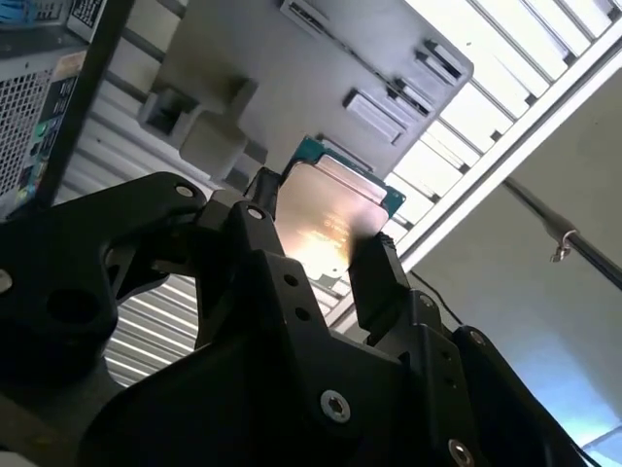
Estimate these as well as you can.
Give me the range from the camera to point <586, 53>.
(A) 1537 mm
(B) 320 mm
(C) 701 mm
B
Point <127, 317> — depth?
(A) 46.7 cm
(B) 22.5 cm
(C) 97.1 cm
A
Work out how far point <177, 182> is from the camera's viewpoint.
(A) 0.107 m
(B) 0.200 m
A
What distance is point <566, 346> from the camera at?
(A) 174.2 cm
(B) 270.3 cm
A
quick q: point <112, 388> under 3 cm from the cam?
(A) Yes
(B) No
B
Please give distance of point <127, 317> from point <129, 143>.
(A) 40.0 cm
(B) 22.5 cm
B
